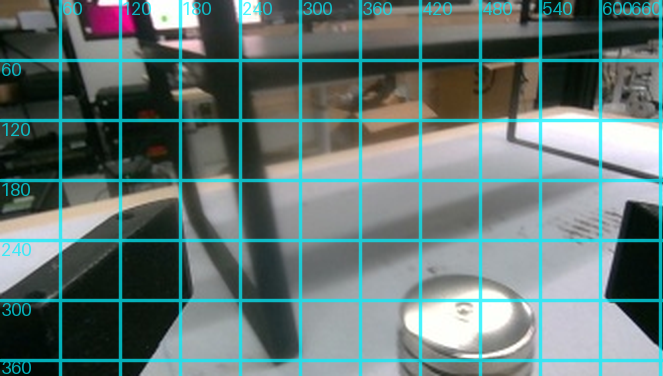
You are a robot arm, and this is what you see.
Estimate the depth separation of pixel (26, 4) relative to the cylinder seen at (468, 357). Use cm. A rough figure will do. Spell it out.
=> Two hundred twenty-eight centimetres
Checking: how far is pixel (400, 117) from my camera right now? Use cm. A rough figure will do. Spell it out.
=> Two hundred forty-two centimetres
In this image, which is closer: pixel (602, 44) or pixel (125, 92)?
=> Pixel (602, 44)
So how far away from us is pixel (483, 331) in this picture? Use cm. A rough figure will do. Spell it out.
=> Twelve centimetres
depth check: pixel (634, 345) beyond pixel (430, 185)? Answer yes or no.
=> No
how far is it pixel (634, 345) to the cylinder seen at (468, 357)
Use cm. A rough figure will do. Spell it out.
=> Sixteen centimetres
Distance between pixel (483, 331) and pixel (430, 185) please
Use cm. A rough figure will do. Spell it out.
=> Thirty-one centimetres
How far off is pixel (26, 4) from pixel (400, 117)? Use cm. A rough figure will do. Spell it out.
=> Two hundred ten centimetres
